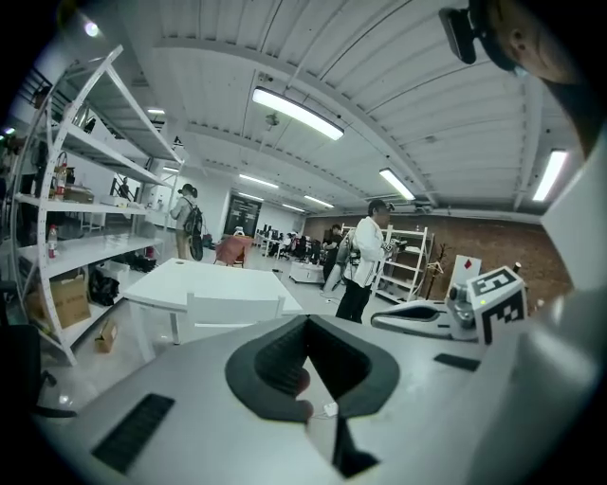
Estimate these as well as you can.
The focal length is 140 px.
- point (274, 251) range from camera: 5.4m.
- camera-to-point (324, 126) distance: 1.5m.
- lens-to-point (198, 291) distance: 0.6m.
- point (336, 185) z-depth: 3.7m.
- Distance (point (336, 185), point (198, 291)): 3.9m.
